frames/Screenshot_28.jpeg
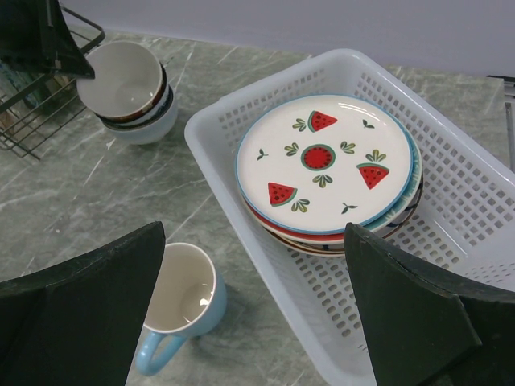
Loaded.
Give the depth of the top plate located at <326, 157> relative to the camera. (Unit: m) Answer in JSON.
{"result_m": 0.385}
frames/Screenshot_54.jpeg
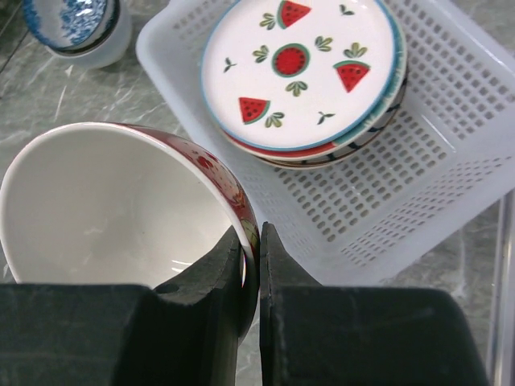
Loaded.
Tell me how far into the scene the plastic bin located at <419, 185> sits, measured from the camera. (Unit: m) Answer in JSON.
{"result_m": 0.356}
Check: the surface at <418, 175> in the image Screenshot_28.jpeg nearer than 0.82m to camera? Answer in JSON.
{"result": true}
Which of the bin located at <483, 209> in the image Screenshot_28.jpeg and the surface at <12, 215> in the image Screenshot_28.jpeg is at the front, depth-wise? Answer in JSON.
{"result": "bin located at <483, 209> in the image Screenshot_28.jpeg"}
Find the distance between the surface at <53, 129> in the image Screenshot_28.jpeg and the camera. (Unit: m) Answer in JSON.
{"result_m": 0.561}
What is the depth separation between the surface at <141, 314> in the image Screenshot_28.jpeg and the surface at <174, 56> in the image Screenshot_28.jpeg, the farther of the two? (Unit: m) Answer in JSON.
{"result_m": 0.510}
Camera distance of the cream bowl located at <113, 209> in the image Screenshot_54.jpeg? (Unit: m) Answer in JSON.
{"result_m": 0.170}
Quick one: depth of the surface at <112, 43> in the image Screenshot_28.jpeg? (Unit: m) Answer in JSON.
{"result_m": 0.437}
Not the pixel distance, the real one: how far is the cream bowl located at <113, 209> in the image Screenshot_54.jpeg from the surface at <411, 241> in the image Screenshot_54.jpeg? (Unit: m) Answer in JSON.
{"result_m": 0.223}
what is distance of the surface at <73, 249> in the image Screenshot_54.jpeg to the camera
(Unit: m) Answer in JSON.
{"result_m": 0.158}
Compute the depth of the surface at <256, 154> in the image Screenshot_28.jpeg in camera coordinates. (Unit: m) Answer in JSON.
{"result_m": 0.405}
